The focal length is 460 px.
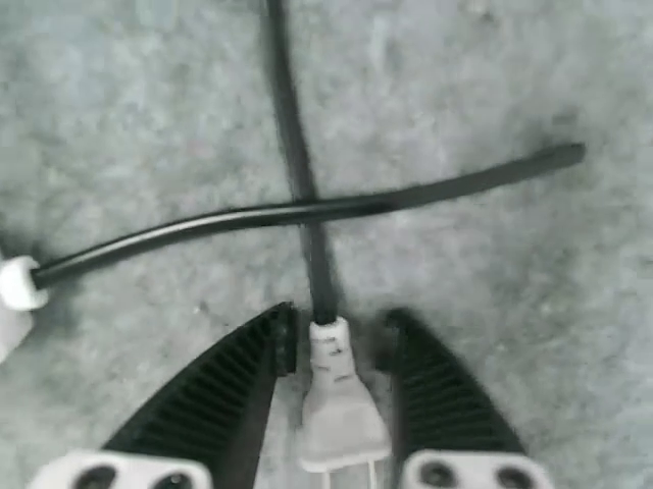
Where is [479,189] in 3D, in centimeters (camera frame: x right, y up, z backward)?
(3.4, 1.3, -11.1)

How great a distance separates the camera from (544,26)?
10.2 cm

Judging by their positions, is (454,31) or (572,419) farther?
(572,419)

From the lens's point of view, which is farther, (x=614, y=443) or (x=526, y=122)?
(x=614, y=443)

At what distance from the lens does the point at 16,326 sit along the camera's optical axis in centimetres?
10.5

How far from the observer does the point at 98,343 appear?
11.5 centimetres

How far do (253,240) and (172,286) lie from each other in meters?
0.023

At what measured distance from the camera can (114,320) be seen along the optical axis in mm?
113

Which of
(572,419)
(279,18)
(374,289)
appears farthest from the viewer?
(572,419)

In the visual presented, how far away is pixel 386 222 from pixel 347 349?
0.106 ft

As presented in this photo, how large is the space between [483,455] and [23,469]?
0.122 m

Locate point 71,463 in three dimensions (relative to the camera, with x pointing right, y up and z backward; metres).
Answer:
(-0.041, -0.034, -0.071)

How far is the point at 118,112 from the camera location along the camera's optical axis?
0.324ft

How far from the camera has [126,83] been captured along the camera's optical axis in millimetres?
97

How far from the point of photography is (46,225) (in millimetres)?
104

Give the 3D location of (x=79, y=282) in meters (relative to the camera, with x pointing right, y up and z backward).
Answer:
(-0.061, -0.009, -0.109)

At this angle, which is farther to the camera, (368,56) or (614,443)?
(614,443)

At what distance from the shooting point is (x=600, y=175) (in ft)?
0.377

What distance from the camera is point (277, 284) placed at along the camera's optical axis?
11.5cm

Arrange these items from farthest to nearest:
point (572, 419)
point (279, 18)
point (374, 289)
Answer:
1. point (572, 419)
2. point (374, 289)
3. point (279, 18)

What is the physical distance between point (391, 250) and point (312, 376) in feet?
0.120

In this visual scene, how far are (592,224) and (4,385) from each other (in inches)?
6.10

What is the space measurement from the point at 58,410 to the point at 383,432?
0.274ft
